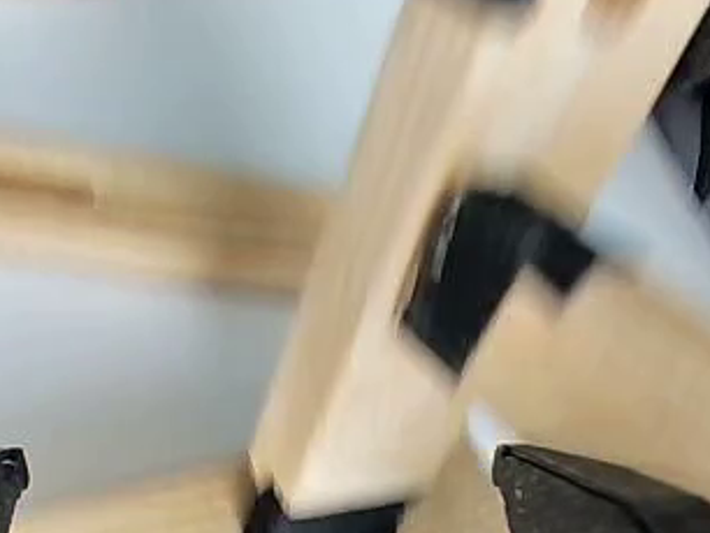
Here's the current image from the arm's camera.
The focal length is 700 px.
How far apart, point to point, are the spot at pixel column 664, row 494 and the spot at pixel column 472, row 91, in mm? Number only.
=> 59
How much distance separates the camera from the spot at pixel column 469, row 96, in mm? Number only.
=> 108
Range to the spot at pixel column 472, row 91, in mm? Number only.
=> 107
How far off is the spot at pixel column 527, row 455 from the spot at pixel column 567, row 66, in mm? Number only.
=> 56
From where this photo was taken, how far away is the spot at pixel column 664, row 494, in mm? Number only.
=> 73
Relative to the camera, is the spot at pixel column 527, row 455 nearer than the spot at pixel column 393, row 251? Write 1 for yes and 0 for no.
=> 1
